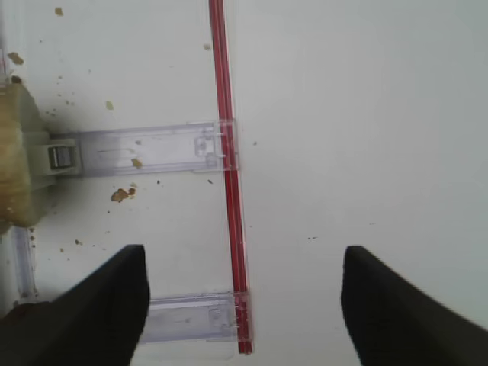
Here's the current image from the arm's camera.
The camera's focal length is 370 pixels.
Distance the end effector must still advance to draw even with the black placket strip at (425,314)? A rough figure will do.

Not in this picture.

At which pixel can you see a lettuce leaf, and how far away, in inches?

No lettuce leaf in view.

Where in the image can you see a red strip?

(227,152)

